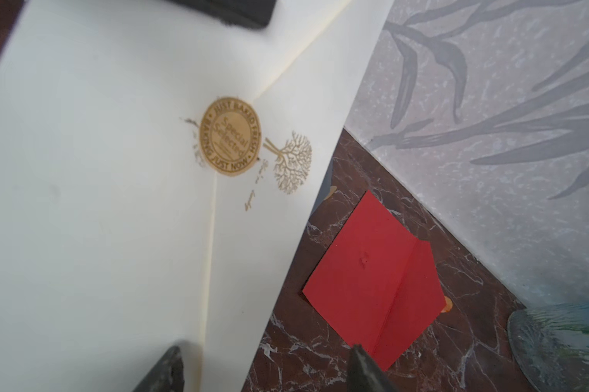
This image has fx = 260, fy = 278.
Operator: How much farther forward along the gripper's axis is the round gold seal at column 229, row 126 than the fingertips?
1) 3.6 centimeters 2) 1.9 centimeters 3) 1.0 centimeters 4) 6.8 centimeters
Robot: 1) 3.6 centimeters
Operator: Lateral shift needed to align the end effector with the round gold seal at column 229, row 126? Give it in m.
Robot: left 0.013 meters
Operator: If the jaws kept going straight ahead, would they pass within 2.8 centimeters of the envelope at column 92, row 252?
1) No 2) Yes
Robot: 1) No
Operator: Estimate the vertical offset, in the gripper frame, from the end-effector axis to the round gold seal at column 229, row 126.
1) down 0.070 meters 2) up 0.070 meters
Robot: 2) up 0.070 meters
